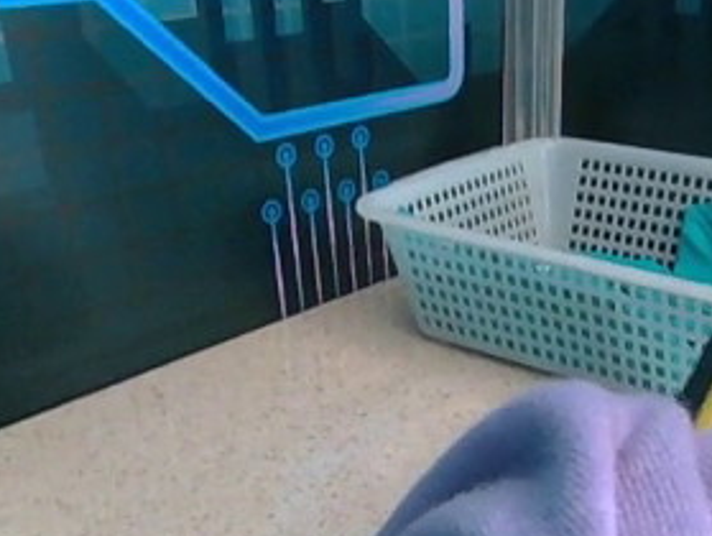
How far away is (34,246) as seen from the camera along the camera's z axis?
64.8 centimetres

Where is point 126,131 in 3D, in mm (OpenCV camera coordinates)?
(-144, -85, 675)

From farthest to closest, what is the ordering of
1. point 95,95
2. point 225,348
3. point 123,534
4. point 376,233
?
point 376,233 → point 225,348 → point 95,95 → point 123,534

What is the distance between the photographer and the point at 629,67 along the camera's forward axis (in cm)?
83.7

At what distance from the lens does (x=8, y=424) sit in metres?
0.66

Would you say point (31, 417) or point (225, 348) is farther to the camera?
point (225, 348)

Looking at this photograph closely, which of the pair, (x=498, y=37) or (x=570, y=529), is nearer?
(x=570, y=529)

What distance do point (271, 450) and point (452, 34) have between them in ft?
1.35

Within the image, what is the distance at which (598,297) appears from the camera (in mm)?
583

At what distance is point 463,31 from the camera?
2.804 feet

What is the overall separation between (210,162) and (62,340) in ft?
0.52

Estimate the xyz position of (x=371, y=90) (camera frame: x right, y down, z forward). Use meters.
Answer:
(0.015, -0.137, 0.802)

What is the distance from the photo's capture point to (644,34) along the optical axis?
81.8 centimetres

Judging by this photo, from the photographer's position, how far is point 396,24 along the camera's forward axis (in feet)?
2.64

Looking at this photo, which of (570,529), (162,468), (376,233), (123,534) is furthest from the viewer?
(376,233)

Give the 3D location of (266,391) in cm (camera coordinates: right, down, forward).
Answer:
(-5.8, 8.3, 67.6)

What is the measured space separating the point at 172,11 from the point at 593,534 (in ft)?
2.15

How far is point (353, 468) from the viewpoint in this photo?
1.894 ft

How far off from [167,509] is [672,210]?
1.516 feet

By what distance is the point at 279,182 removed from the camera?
762mm

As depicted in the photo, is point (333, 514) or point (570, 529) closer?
point (570, 529)

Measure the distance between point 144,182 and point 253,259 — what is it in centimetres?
10.8

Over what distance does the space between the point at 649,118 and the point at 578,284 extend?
12.02 inches
